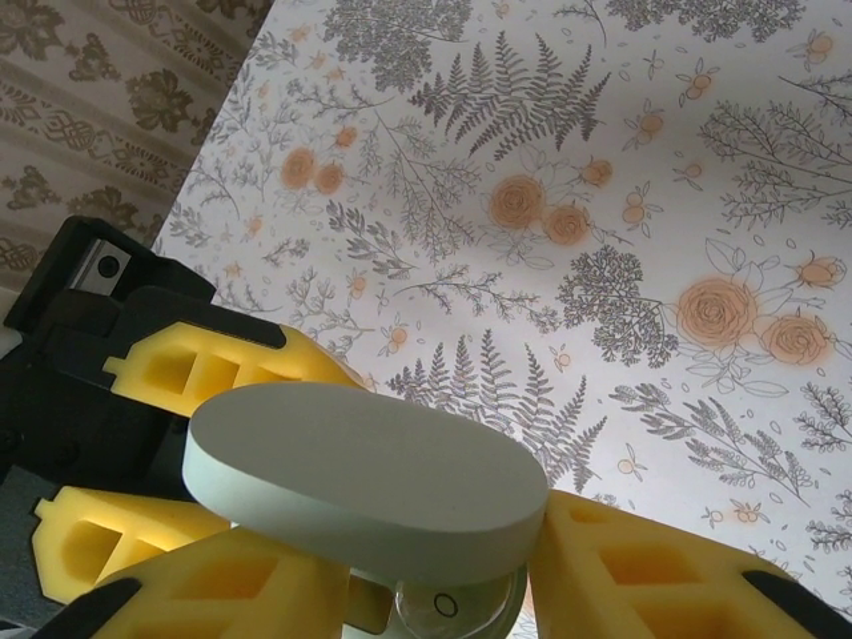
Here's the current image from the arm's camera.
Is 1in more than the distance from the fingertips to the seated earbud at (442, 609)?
Yes.
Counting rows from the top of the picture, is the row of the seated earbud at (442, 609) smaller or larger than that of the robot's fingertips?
Larger.
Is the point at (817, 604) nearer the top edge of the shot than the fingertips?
No.
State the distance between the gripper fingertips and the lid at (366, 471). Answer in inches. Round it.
1
